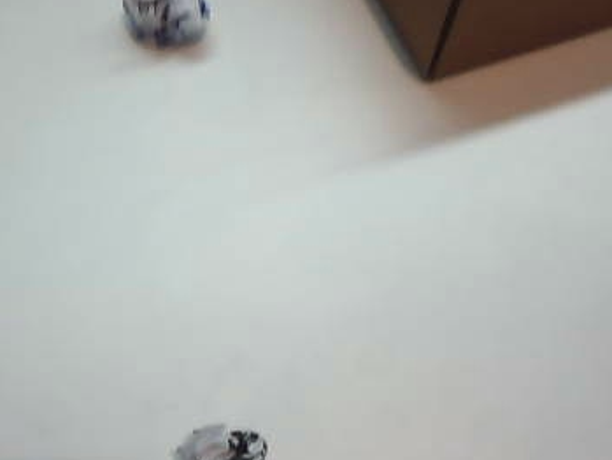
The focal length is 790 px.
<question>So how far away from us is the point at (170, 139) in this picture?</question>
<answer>31.5 cm.</answer>
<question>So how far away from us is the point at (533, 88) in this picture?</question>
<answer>34.0 cm.</answer>
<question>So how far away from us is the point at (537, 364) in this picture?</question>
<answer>28.8 cm.</answer>
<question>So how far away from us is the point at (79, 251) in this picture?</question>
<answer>29.2 cm.</answer>
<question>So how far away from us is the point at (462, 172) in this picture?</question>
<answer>31.9 cm.</answer>
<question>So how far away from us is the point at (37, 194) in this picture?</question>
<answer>30.0 cm.</answer>
